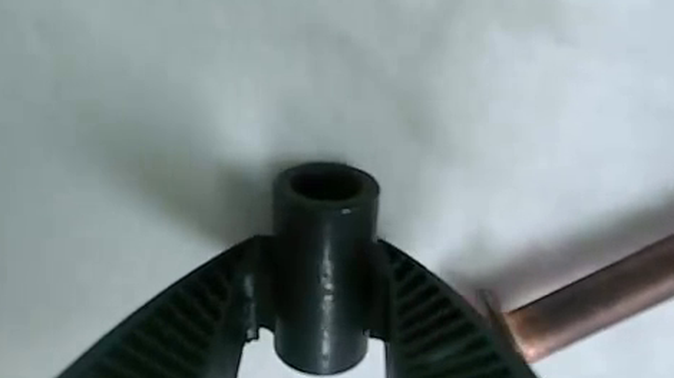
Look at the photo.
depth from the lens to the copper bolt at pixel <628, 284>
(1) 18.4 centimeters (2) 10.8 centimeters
(2)
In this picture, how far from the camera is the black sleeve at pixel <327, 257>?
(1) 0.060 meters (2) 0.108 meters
(2)
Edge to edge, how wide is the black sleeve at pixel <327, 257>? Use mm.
17 millimeters
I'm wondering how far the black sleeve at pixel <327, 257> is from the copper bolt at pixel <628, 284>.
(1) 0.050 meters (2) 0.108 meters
(1)
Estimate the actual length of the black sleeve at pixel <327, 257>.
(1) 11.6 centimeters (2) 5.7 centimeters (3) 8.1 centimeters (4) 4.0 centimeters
(4)
